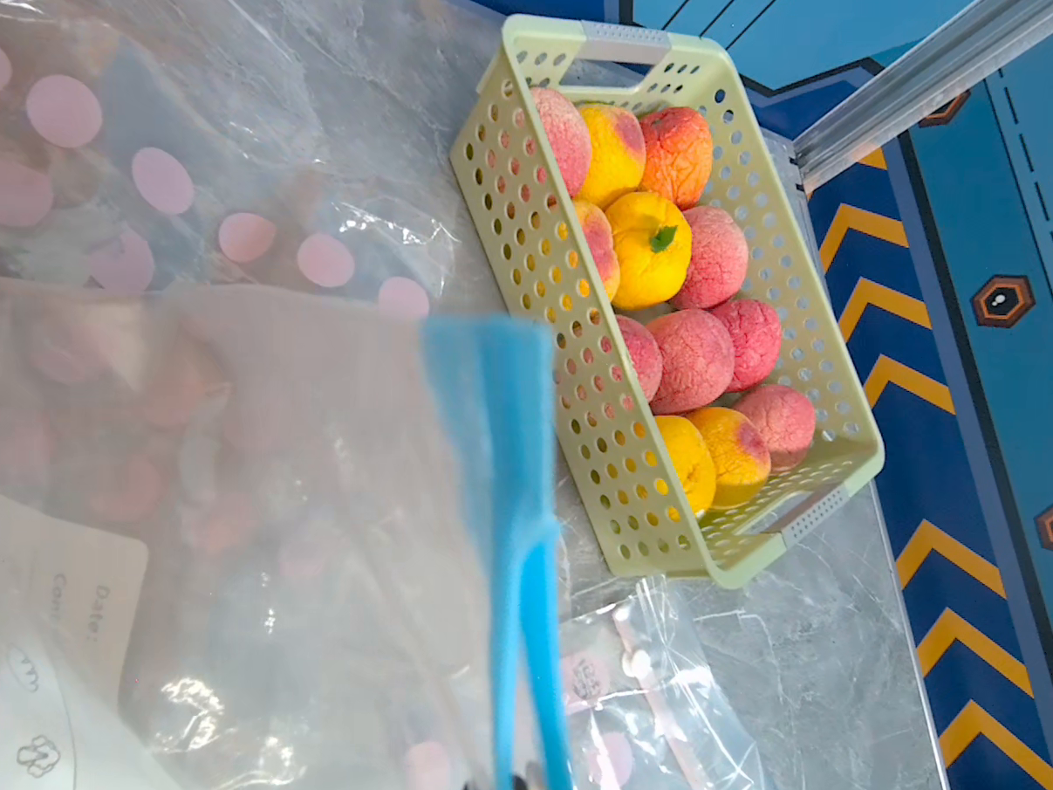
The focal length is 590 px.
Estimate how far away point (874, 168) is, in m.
0.62
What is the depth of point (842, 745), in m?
0.45
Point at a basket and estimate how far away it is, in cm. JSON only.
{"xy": [491, 163], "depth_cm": 33.6}
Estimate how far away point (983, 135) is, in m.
0.54
